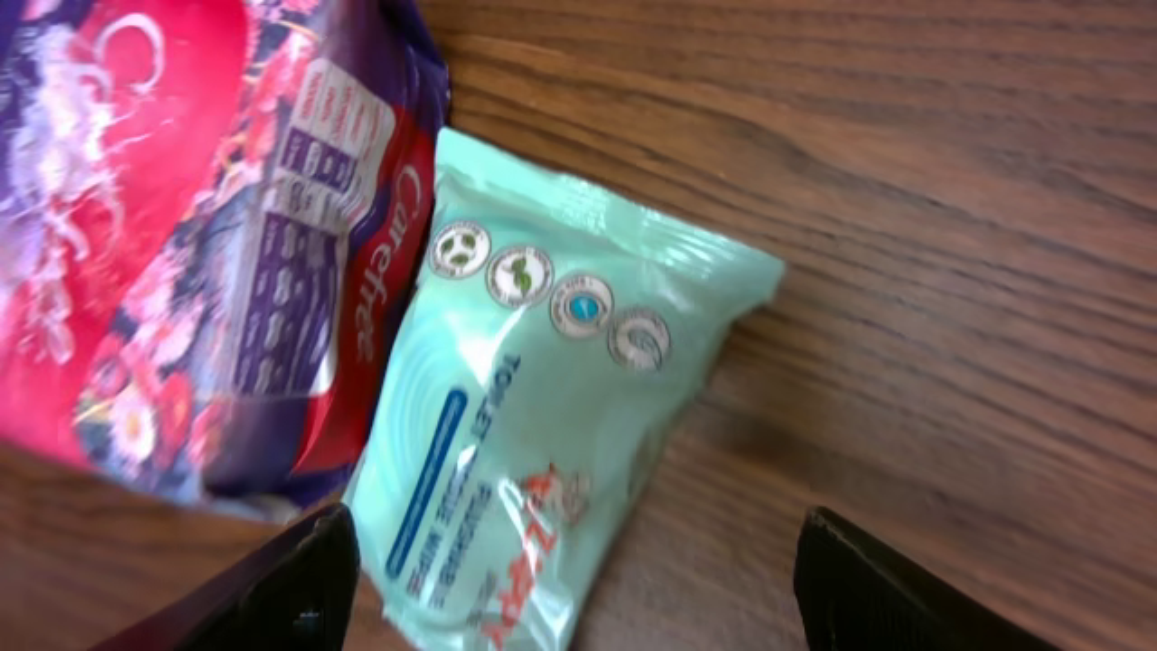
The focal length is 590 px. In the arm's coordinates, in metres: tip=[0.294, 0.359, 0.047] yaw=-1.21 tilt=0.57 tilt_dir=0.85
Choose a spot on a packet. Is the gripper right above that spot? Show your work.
Packet: pixel (581, 299)
Where the gripper would land: (637, 476)
Error right in the image ≈ -0.007 m
Error up in the image ≈ 0.042 m
Image right, in the arm's axes = (cos(yaw), sin(yaw)) = (cos(-1.21), sin(-1.21)) = (0.353, -0.936)
Image up, in the arm's axes = (-sin(yaw), cos(yaw)) = (0.936, 0.353)
Move = error right * image right + error up * image up = -0.007 * (0.353, -0.936) + 0.042 * (0.936, 0.353) = (0.037, 0.021) m
Goal = tip + move = (0.294, 0.359) + (0.037, 0.021) = (0.331, 0.380) m
Distance to move = sqrt(0.037^2 + 0.021^2) = 0.043 m
Lined up (within 0.02 m)? 0.043 >= 0.02, so no
